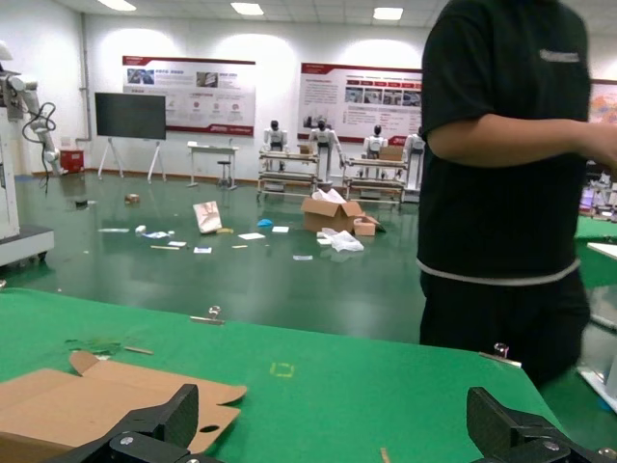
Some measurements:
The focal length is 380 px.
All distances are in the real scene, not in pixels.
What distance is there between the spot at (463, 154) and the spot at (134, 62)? That's roughly 8.03 metres.
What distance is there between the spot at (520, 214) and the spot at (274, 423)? That's roughly 0.65 metres.
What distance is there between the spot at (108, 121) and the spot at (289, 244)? That's roughly 5.28 metres.
